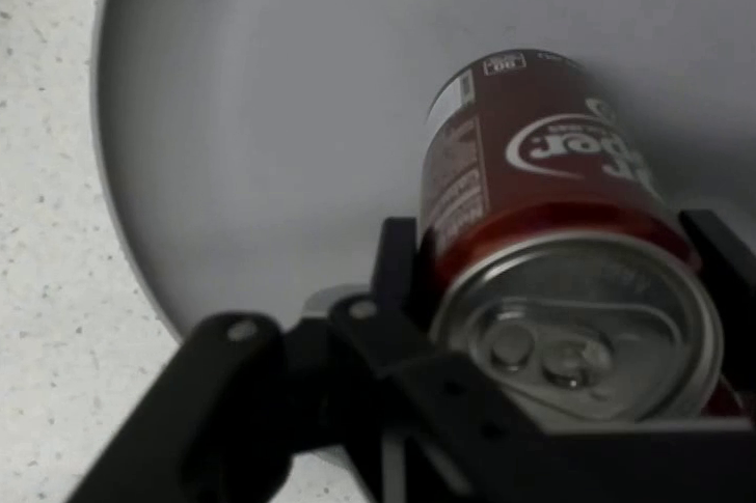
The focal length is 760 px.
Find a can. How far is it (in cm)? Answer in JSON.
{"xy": [574, 311], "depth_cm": 13.9}
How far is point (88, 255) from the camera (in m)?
0.254
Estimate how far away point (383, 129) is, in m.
0.242
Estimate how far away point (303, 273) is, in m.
0.253
